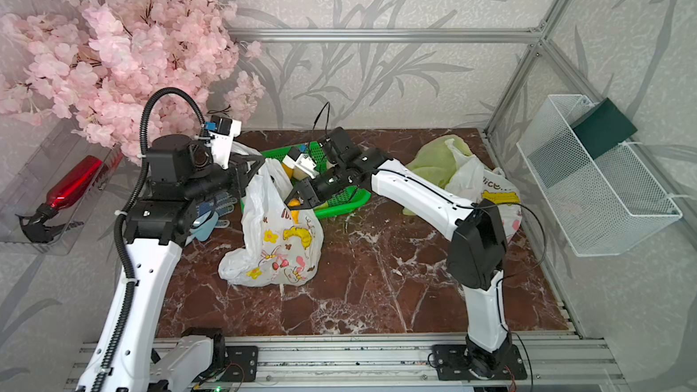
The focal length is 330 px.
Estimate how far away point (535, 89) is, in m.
1.035
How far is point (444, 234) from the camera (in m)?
0.539
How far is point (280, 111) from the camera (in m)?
1.212
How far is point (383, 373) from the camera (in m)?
0.741
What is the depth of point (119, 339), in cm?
38.8
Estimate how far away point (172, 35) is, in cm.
68.4
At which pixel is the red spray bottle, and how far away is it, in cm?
(39, 229), 59.7 cm
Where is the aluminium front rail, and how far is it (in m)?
(554, 362), 0.764 m
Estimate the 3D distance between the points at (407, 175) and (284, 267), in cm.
40.0
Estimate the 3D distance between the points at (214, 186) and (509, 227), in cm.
75.9
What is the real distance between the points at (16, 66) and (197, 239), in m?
0.570
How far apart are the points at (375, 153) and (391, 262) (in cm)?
40.3
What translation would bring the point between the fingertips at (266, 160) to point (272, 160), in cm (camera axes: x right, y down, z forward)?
0.2, 0.0, 7.2
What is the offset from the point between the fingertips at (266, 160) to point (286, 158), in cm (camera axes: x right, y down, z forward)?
3.2, -0.5, 8.8
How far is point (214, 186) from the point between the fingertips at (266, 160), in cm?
13.4
